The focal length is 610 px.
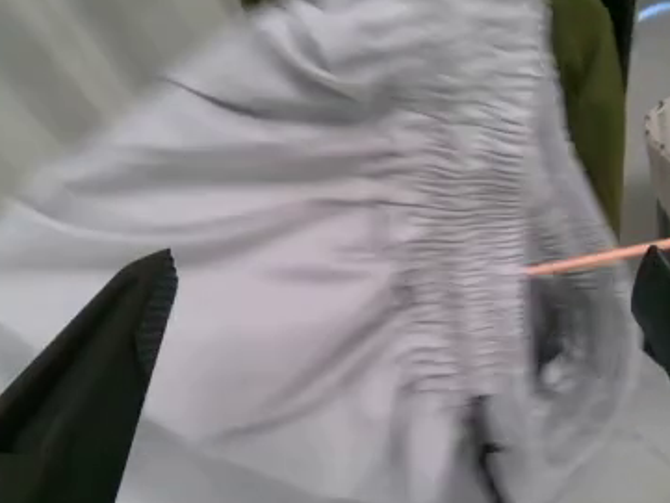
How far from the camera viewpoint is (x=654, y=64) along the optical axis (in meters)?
1.695

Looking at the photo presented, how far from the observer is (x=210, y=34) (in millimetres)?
1162

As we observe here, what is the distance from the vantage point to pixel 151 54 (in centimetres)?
112.6

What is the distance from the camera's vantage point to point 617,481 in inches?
42.21

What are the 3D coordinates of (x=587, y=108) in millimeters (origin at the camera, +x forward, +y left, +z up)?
(525, -222, 125)

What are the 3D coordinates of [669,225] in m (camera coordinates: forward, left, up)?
(1.034, -0.587, 0.045)

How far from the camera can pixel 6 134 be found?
3.577ft

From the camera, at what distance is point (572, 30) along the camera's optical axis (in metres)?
0.486

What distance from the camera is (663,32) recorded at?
1.767 meters

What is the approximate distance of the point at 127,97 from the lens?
45.14 inches

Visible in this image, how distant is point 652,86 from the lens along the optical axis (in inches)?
64.72
